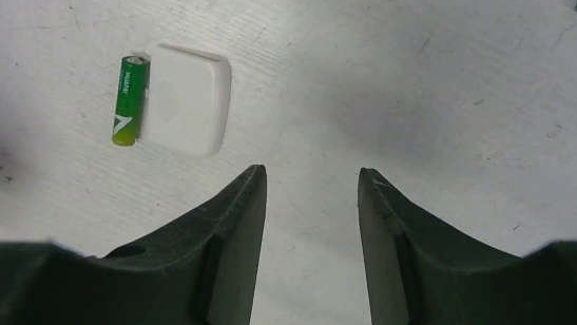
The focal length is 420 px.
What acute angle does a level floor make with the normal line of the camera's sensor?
59°
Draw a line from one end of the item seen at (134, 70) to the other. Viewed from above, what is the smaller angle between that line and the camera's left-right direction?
75°
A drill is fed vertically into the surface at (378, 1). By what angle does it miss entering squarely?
0°
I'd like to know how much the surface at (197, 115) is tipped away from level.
3°
